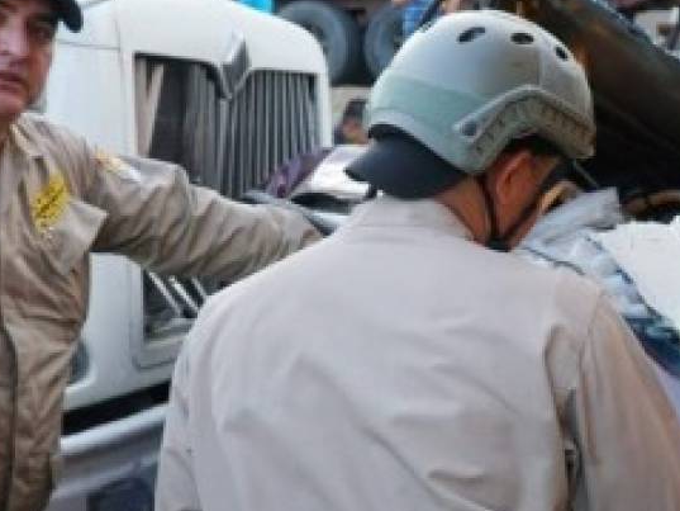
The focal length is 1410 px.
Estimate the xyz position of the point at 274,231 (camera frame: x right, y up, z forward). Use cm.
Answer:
(-14, 5, 295)

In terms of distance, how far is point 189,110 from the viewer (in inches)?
146

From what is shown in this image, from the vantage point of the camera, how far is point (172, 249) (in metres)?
2.84

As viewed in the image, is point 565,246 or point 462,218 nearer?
point 462,218

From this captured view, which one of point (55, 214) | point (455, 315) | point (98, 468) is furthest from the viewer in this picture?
point (98, 468)

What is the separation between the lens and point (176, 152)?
364 centimetres

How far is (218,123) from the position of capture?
3813 millimetres

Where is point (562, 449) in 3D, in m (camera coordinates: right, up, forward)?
(0.27, -0.23, 1.68)

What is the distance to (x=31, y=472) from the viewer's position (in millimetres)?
2422

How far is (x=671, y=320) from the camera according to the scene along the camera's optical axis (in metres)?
2.42

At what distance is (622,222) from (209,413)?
1.52m

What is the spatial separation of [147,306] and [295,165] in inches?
24.1

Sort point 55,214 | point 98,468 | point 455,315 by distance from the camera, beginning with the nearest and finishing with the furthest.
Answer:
point 455,315 < point 55,214 < point 98,468

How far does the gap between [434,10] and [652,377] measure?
165 centimetres

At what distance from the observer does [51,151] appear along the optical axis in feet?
8.67

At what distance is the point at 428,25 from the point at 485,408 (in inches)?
28.5

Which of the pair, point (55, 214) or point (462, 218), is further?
point (55, 214)

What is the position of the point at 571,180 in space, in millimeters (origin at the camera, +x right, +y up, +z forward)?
(596, 192, 3603)

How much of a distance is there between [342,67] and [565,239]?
13682 millimetres

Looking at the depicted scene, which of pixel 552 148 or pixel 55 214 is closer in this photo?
pixel 552 148

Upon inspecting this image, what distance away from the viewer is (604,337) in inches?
66.9

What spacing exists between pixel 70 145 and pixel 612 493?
141cm

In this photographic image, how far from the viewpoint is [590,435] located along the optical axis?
5.50 ft
